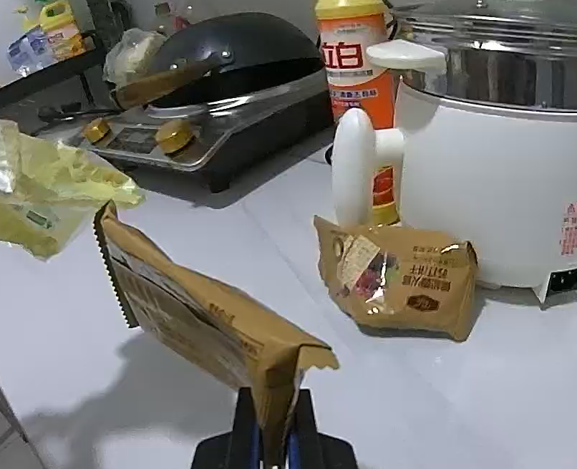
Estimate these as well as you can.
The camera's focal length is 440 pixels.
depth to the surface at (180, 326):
135 mm
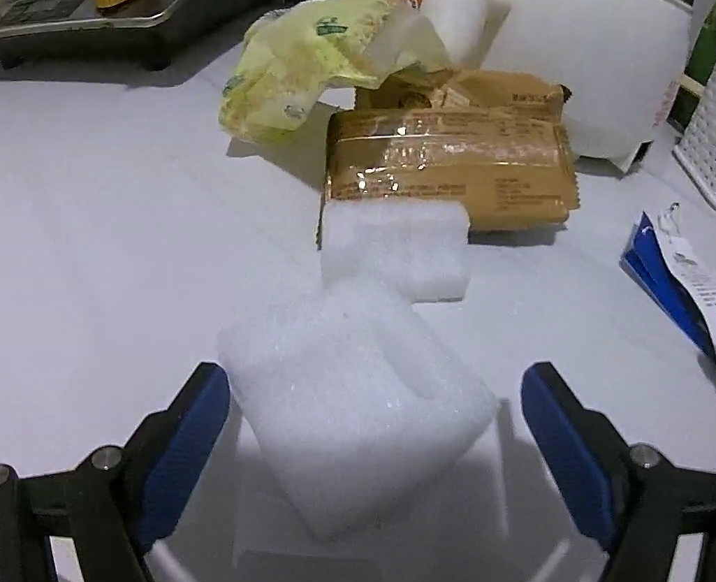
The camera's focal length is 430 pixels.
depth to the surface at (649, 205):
243 mm
